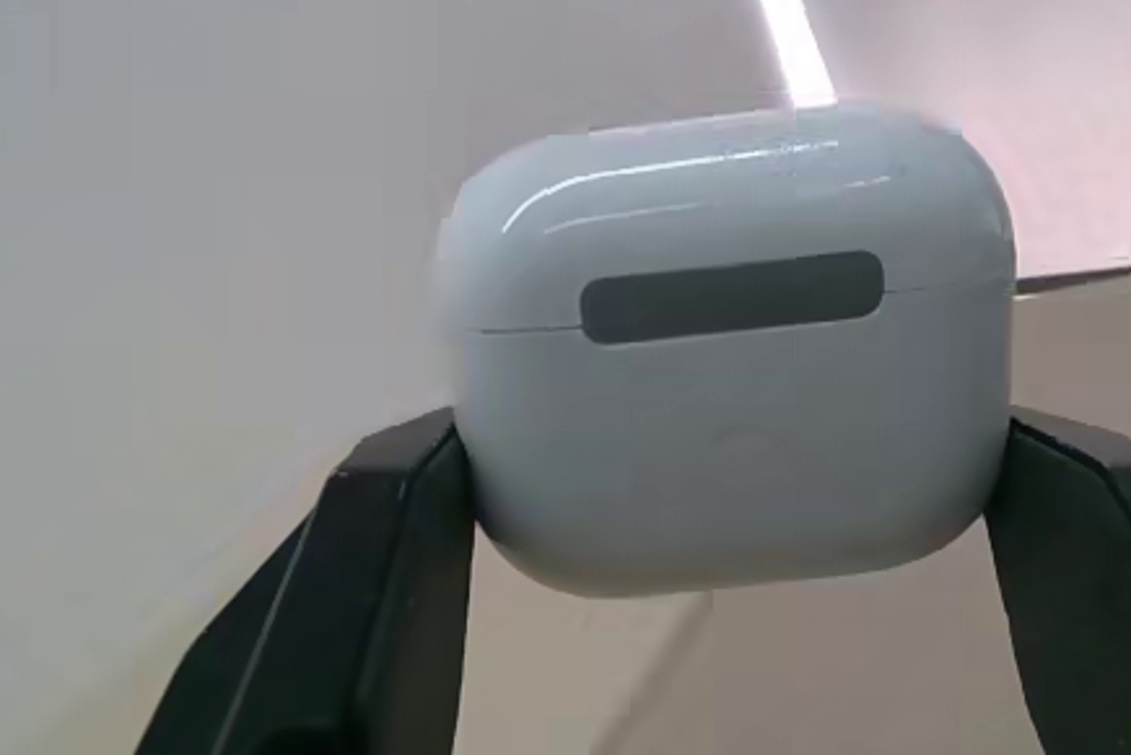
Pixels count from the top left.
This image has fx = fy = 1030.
the small glossy white rounded case width, estimated	4.6cm
distance camera to the small glossy white rounded case	8.3cm
